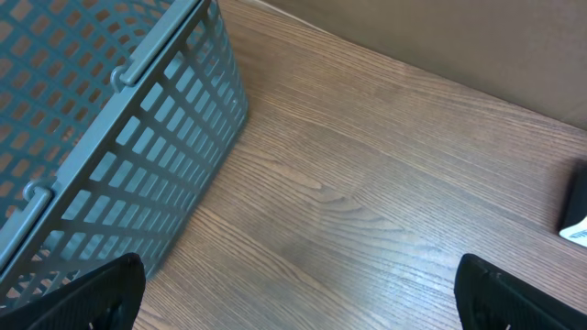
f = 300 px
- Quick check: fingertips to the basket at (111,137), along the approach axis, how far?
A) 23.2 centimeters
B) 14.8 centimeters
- B
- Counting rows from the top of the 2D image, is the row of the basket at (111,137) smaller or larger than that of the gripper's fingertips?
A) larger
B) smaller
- B
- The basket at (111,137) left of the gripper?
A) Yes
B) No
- A
